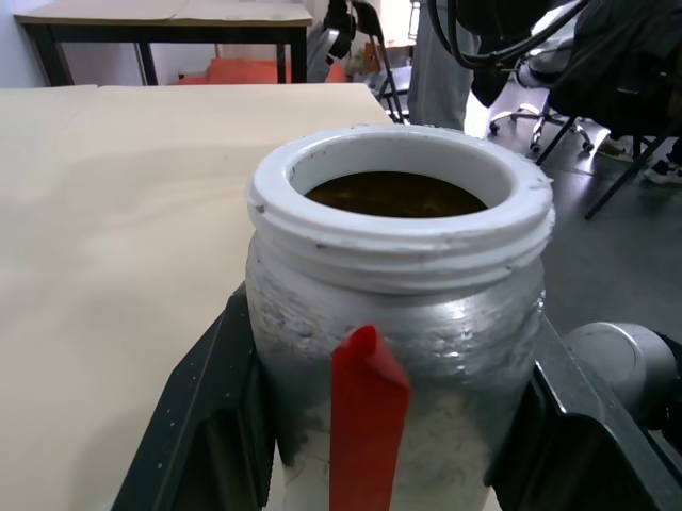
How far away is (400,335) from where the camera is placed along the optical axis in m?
0.054

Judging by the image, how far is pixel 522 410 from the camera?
2.50 inches

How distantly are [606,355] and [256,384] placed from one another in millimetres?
360

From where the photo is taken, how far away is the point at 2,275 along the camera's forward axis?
268 millimetres

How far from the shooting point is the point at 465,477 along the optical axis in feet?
0.210

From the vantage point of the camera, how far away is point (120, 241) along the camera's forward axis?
0.301m

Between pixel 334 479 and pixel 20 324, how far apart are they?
0.816 ft

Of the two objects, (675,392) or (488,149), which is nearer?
(488,149)

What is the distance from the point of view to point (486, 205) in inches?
2.61

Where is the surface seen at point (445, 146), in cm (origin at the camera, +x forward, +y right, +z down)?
(6.9, 1.8, -1.8)

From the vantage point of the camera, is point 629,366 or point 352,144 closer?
point 352,144

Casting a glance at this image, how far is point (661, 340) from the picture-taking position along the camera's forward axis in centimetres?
31.4

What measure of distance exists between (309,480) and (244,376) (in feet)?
0.077

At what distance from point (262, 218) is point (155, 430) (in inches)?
1.28

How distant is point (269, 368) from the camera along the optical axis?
0.063 meters

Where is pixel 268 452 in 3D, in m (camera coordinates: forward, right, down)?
(0.071, -0.012, 0.033)

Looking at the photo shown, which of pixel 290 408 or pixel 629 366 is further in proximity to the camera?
pixel 629 366

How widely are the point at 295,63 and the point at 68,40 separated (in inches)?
23.00

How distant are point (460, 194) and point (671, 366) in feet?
1.091

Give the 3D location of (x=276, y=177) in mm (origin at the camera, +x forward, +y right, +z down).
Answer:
(62, -9, -12)

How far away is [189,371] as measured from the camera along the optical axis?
6.3 cm
